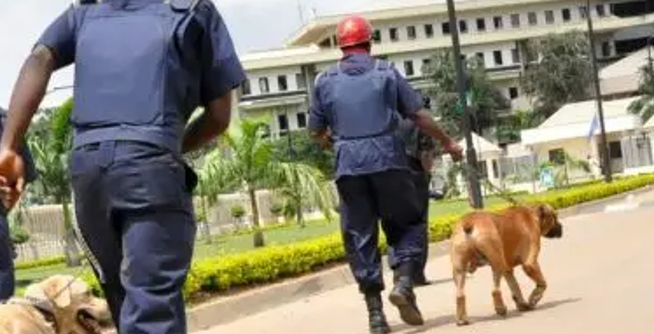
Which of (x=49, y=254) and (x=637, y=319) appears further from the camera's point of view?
(x=49, y=254)

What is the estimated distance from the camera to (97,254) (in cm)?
459

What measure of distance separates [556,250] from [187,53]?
468 inches

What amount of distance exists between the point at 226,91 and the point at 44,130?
1983 centimetres

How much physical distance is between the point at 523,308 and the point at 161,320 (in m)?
5.60

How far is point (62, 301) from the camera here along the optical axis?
5.78 meters

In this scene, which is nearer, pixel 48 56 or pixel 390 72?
pixel 48 56

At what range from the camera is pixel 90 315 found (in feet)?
19.4

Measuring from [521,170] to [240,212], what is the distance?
2929cm

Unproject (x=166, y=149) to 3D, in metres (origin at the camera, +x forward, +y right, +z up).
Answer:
(4.41, -0.52, 0.06)

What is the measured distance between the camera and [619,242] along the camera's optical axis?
16.3 m

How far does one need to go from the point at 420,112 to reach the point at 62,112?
1212 cm

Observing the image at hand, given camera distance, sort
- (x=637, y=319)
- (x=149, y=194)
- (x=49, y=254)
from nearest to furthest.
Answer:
(x=149, y=194), (x=637, y=319), (x=49, y=254)

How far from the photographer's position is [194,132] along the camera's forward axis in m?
4.83

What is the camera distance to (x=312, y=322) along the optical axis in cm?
1076

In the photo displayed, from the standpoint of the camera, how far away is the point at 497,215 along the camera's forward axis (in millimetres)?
9284

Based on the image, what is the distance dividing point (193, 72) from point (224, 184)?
70.0 ft

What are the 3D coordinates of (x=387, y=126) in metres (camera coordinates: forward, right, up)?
(9.10, 0.40, 0.27)

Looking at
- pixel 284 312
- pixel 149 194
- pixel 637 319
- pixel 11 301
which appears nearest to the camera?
pixel 149 194

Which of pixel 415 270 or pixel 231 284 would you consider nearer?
pixel 415 270

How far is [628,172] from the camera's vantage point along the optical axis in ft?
259

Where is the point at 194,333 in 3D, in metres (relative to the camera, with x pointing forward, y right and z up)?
(11.35, -1.12, -1.41)

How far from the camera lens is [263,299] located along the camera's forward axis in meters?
13.3
